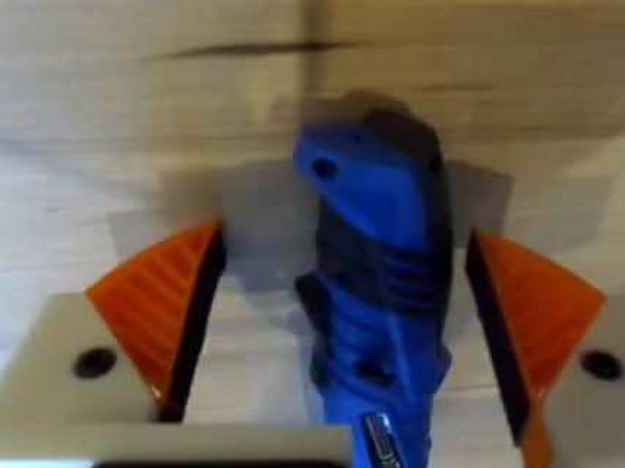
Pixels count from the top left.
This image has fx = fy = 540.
<question>From the camera's point of view, is point (318, 360) more than 20 inches away? True or false?</question>
<answer>False</answer>
<question>dist point (271, 79) to point (365, 449)? Tell me briefly.</question>
<answer>distance from point (271, 79) to point (365, 449) is roughly 6 inches</answer>
<question>What depth does the camera see point (198, 130) at? Tell me briefly.</question>
<answer>The camera is separated from point (198, 130) by 7 inches.</answer>
<question>Find the distance between point (365, 449) and the camera. Tell me briefly.</question>
<answer>Point (365, 449) has a depth from the camera of 9 inches.</answer>
<question>Quick one: depth of point (294, 272)? Tell me briefly.</question>
<answer>Measured from the camera, point (294, 272) is 8 inches away.</answer>
<question>Assess if point (586, 157) is at a larger distance from the camera than point (271, 79). True or false?</question>
<answer>True</answer>
<question>What's the depth to point (151, 165)? Tell me briefly.</question>
<answer>In camera coordinates, point (151, 165) has a depth of 7 inches.</answer>
